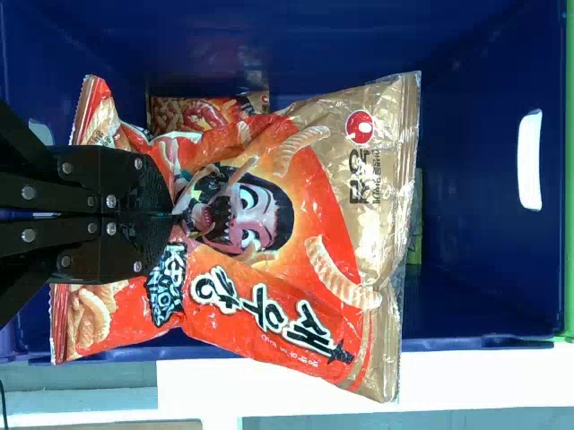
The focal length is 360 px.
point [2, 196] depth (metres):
0.092
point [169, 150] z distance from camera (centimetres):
17.6
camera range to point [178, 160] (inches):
6.9
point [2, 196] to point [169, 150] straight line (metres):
0.089
